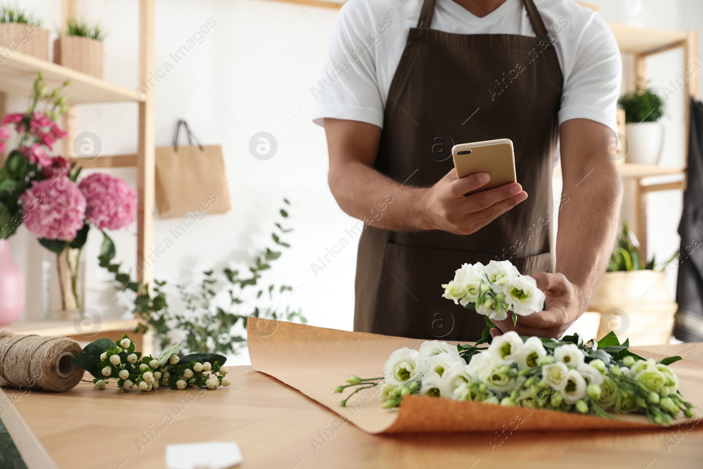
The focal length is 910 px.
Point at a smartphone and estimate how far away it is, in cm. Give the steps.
Pixel: (486, 161)
Opposite edges: (451, 156), (515, 165)
Apparent size = √((515 - 451)² + (165 - 156)²) = 65 px
Actual size ≈ 10.1 cm
Depth = focal length · actual size / apparent size = 910 · 10.1 / 65 = 141.4 cm
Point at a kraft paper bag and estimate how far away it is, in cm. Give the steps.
Pixel: (190, 178)
Opposite edges: (179, 121), (197, 209)
Apparent size = √((197 - 179)² + (209 - 121)²) = 90 px
Actual size ≈ 30.9 cm
Depth = focal length · actual size / apparent size = 910 · 30.9 / 90 = 312.4 cm
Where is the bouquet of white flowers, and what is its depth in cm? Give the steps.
Pixel: (534, 377)
Opposite edges: (340, 386), (678, 383)
Apparent size = √((678 - 340)² + (386 - 383)²) = 338 px
Actual size ≈ 46.1 cm
Depth = focal length · actual size / apparent size = 910 · 46.1 / 338 = 124.1 cm
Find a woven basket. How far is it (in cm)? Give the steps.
Pixel: (635, 307)
Opposite edges: (597, 286), (673, 327)
Apparent size = √((673 - 597)² + (327 - 286)²) = 86 px
Actual size ≈ 30.4 cm
Depth = focal length · actual size / apparent size = 910 · 30.4 / 86 = 321.7 cm
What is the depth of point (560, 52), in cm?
200.4
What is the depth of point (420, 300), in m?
1.95
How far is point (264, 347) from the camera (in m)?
1.60
